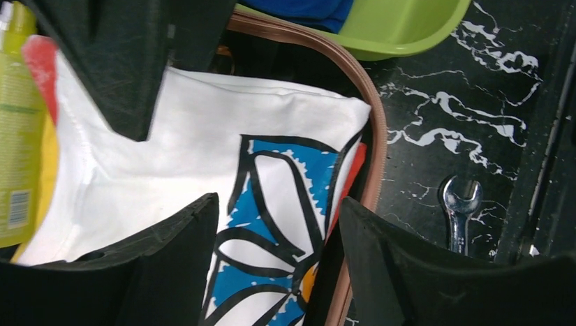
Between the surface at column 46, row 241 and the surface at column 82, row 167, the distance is 6.9cm.
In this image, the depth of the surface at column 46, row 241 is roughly 23.5cm.
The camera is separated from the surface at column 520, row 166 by 33.4cm.
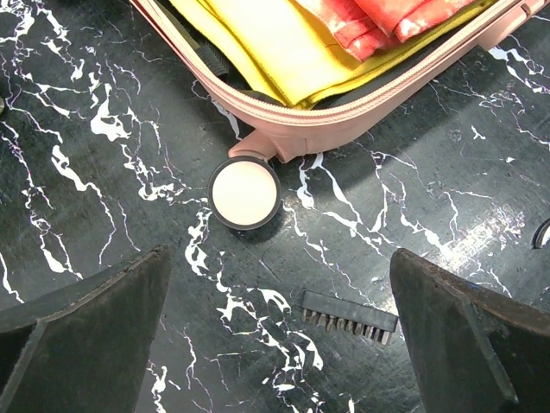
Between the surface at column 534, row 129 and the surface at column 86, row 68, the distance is 41.1cm.
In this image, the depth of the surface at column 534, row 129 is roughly 31.7cm.
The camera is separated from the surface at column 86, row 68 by 35.6cm.
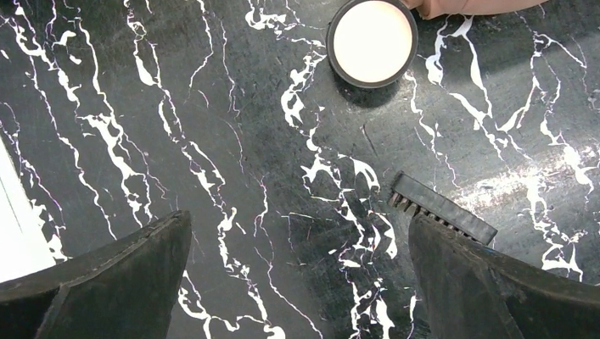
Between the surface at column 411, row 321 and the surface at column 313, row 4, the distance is 24.8cm.
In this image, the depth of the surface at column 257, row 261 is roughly 28.9cm.
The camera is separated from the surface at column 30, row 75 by 31.7cm.
